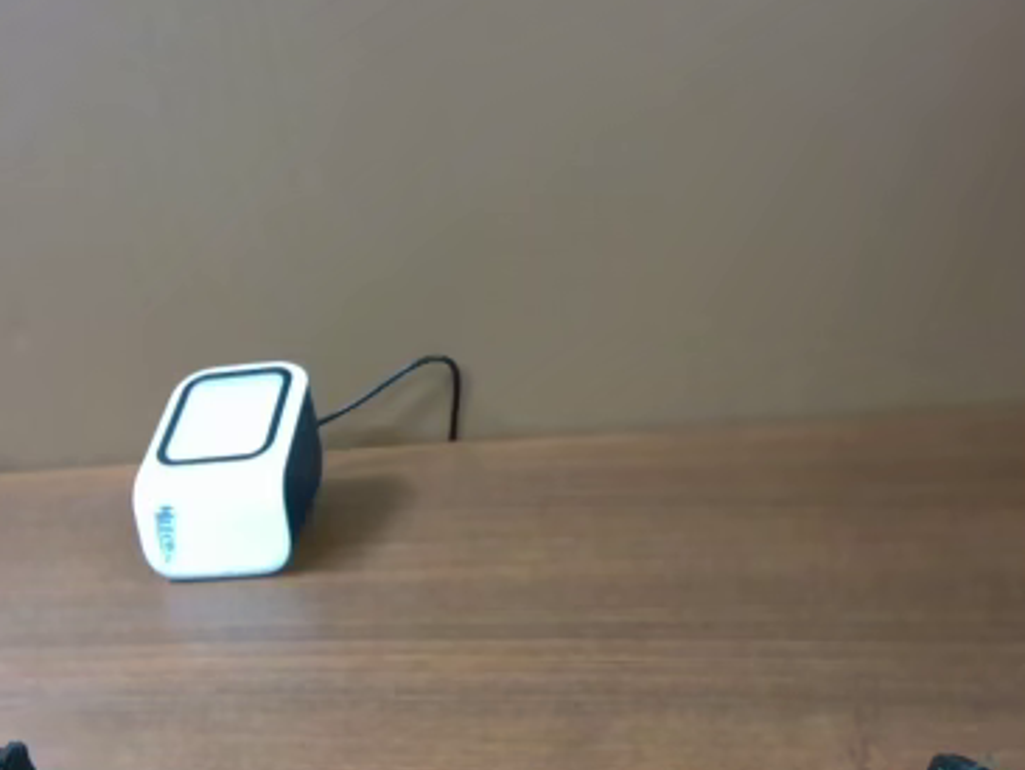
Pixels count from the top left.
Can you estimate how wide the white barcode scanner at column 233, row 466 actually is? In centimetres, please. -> 10.3 cm
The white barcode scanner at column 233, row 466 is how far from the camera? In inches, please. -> 19.8 in
